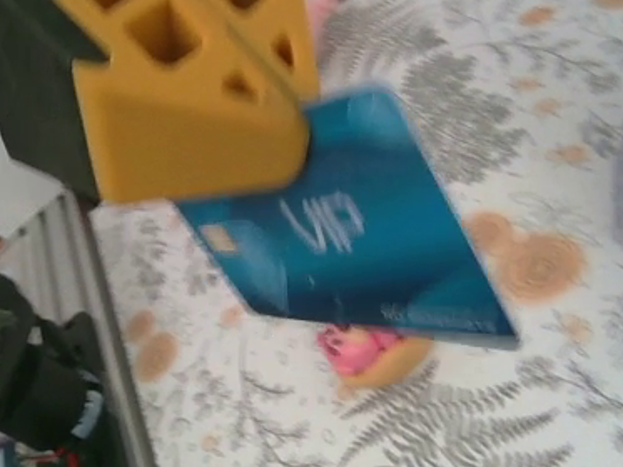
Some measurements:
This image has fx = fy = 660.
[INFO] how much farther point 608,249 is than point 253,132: 9.4 inches
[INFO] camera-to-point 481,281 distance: 4.5 inches
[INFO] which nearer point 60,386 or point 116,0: Point 116,0
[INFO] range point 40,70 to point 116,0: 0.7 inches
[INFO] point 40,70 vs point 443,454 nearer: Point 40,70
